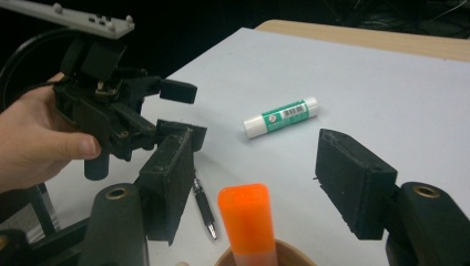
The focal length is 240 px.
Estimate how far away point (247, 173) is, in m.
0.278
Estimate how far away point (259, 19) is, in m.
1.459
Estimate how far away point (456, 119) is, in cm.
25.7
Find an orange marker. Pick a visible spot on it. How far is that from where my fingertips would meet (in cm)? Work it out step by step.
Where the fingertips would meet: pixel (253, 146), depth ≈ 11.2 cm
Orange marker: pixel (247, 221), depth ≈ 11.2 cm
Ahead = object depth - fingertip depth = 11.2 - 11.2 = 0.0 cm
Right of the fingertips ≈ -0.3 cm
Down from the fingertips ≈ 3.5 cm
Distance = sqrt(ahead^2 + right^2 + down^2) = sqrt(0.0^2 + (-0.3)^2 + 3.5^2) = 3.5 cm
